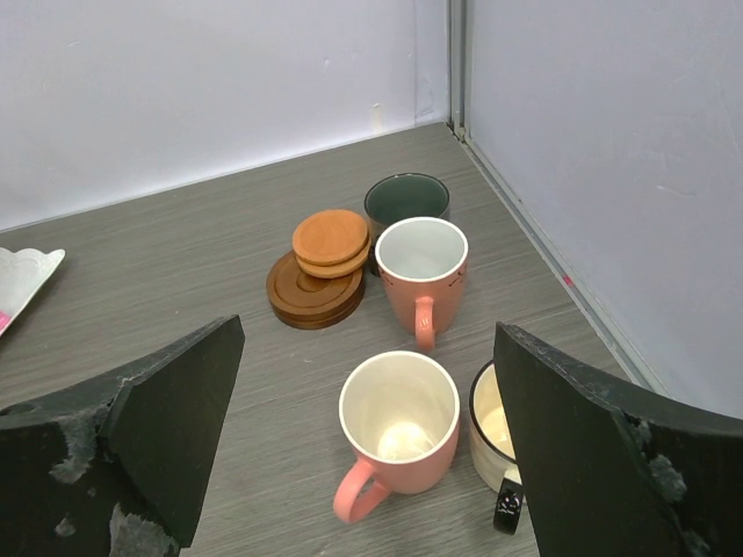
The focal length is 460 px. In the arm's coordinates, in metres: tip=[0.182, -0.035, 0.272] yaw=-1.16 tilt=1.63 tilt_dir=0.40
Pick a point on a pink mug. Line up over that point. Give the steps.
Pink mug: at (398, 406)
Going straight down, the gripper lands at: (424, 538)
Gap right in the image ≈ -0.010 m
Gap up in the image ≈ 0.084 m
Image right, in the arm's axes = (cos(yaw), sin(yaw)) = (cos(-1.16), sin(-1.16)) = (0.399, -0.917)
Image up, in the arm's axes = (-sin(yaw), cos(yaw)) = (0.917, 0.399)
Move = gap right * image right + gap up * image up = -0.010 * (0.399, -0.917) + 0.084 * (0.917, 0.399) = (0.073, 0.043) m
Target = tip + move = (0.182, -0.035) + (0.073, 0.043) = (0.255, 0.008) m
Length of the move = sqrt(0.073^2 + 0.043^2) = 0.085 m
Lined up before the move (within 0.02 m)? 0.085 >= 0.02, so no
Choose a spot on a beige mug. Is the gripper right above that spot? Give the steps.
Beige mug: at (491, 447)
Going straight down, the gripper lands at: (424, 538)
Gap right in the image ≈ 0.053 m
Gap up in the image ≈ 0.037 m
Image right, in the arm's axes = (cos(yaw), sin(yaw)) = (cos(-1.16), sin(-1.16)) = (0.399, -0.917)
Image up, in the arm's axes = (-sin(yaw), cos(yaw)) = (0.917, 0.399)
Move = gap right * image right + gap up * image up = 0.053 * (0.399, -0.917) + 0.037 * (0.917, 0.399) = (0.055, -0.034) m
Target = tip + move = (0.182, -0.035) + (0.055, -0.034) = (0.237, -0.069) m
Length of the move = sqrt(0.055^2 + (-0.034)^2) = 0.065 m
Lined up (within 0.02 m)? 0.065 >= 0.02, so no
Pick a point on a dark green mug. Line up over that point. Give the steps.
Dark green mug: at (403, 196)
Going straight down, the gripper lands at: (424, 538)
Gap right in the image ≈ 0.006 m, after correcting for the viewing angle (in raw pixels, the point is left of the landing spot)
Gap up in the image ≈ 0.324 m
Image right, in the arm's axes = (cos(yaw), sin(yaw)) = (cos(-1.16), sin(-1.16)) = (0.399, -0.917)
Image up, in the arm's axes = (-sin(yaw), cos(yaw)) = (0.917, 0.399)
Move = gap right * image right + gap up * image up = 0.006 * (0.399, -0.917) + 0.324 * (0.917, 0.399) = (0.300, 0.124) m
Target = tip + move = (0.182, -0.035) + (0.300, 0.124) = (0.482, 0.089) m
Length of the move = sqrt(0.300^2 + 0.124^2) = 0.325 m
Lined up before the move (within 0.02 m)? 0.325 >= 0.02, so no
